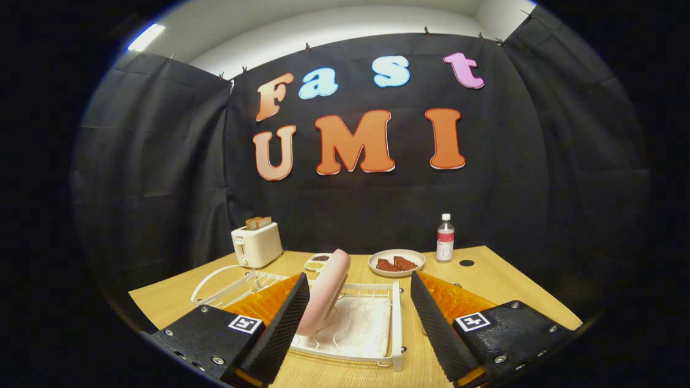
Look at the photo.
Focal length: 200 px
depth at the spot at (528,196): 62.5 centimeters
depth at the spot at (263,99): 97.7 centimeters
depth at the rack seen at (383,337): 27.5 centimeters
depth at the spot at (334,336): 28.7 centimeters
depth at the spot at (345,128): 85.4 centimeters
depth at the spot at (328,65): 85.4 centimeters
